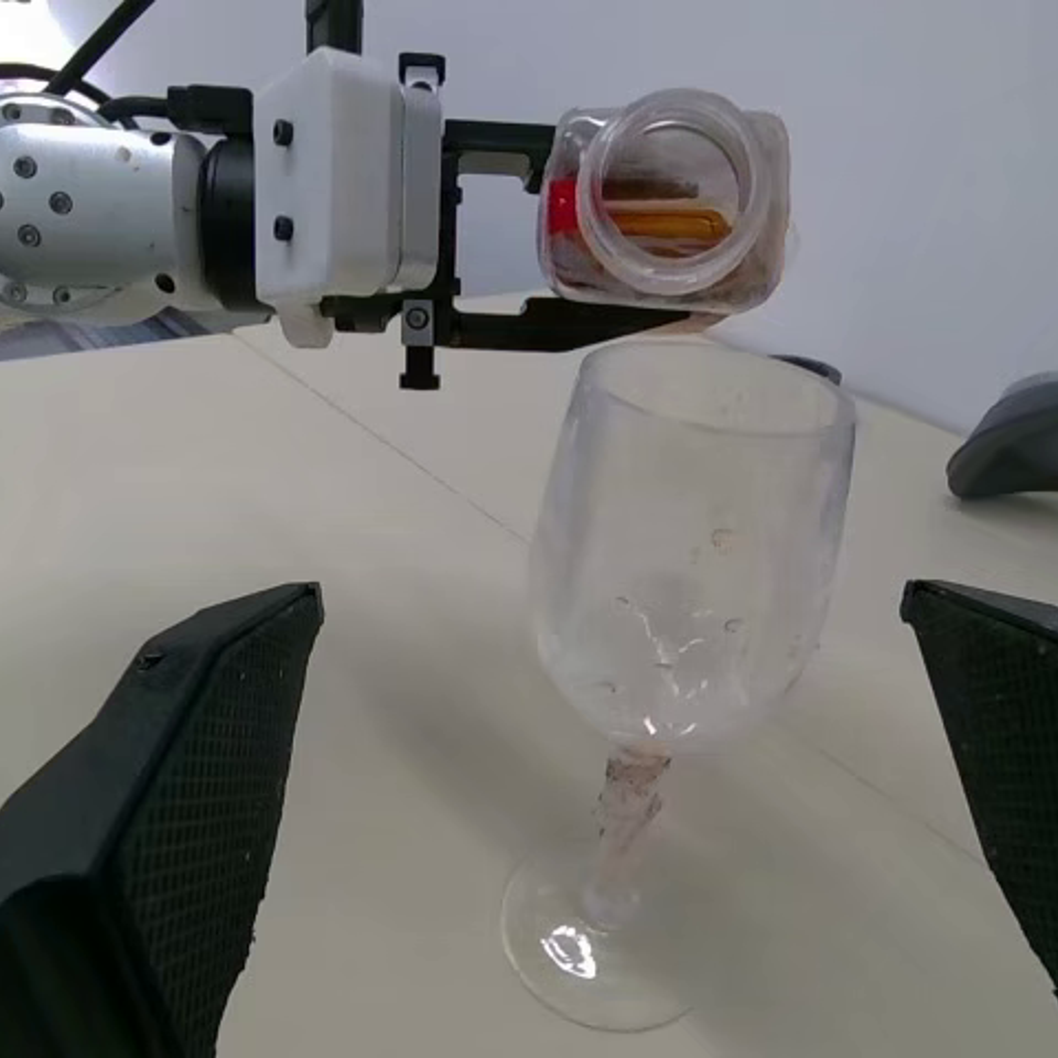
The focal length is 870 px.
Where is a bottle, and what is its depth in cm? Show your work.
Location: (662, 210)
Edge pixels: (544, 186), (787, 209)
Size in pixels = √((787 − 544)² + (209 − 186)²) = 244 px
Physical size ≈ 5.6 cm
Distance = focal length × physical size / size in pixels = 870 × 5.6 / 244 = 20.0 cm
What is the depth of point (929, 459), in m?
0.596
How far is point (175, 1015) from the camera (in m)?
0.064
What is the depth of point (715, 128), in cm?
18.6
